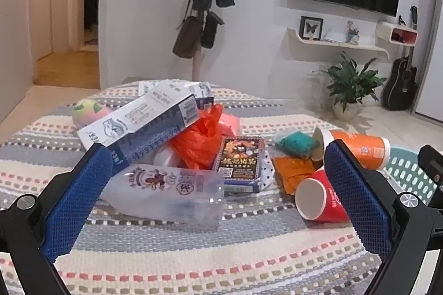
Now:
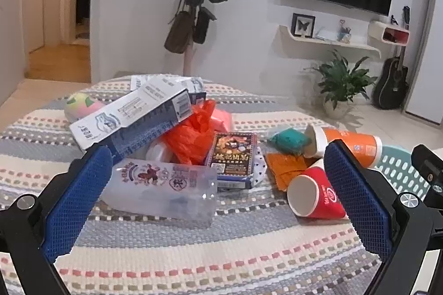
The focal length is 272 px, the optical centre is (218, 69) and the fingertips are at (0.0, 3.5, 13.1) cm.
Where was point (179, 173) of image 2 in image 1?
[186, 178]
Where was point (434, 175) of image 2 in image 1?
[441, 176]
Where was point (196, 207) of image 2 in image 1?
[203, 211]
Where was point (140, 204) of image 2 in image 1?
[147, 209]
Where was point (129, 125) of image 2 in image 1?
[136, 131]
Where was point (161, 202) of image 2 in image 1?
[168, 207]
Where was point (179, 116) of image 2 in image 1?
[186, 121]
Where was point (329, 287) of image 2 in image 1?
[336, 290]
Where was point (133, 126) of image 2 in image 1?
[141, 131]
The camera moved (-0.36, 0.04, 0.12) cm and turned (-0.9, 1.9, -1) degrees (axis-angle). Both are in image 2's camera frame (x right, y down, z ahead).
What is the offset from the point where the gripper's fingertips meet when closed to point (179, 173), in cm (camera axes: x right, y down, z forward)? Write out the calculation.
Same point in image 1: (186, 178)
Lens distortion: small
Without the rotation = (186, 178) rotated by (0.9, -1.9, 1) degrees = (175, 173)
Parallax in x = 175 - 179 = -4 px, too small to triangulate
Depth ≈ 25.6 cm
Right of the camera ≈ -4.0 cm
Down from the camera ≈ 10.4 cm
Offset = (right, down, depth) - fingertips = (-4.0, 10.4, 25.6) - (0.0, 3.5, 13.1) = (-4.0, 6.9, 12.5) cm
Between the fingers? no
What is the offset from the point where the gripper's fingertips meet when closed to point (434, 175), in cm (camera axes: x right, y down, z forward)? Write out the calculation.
Same point in image 1: (441, 176)
Lens distortion: too large to triangulate
Depth ≈ 12.5 cm
Right of the camera ≈ 14.2 cm
Down from the camera ≈ 7.0 cm
Offset = (right, down, depth) - fingertips = (14.2, 7.0, 12.5) - (0.0, 3.5, 13.1) = (14.2, 3.5, -0.6) cm
Between the fingers? no
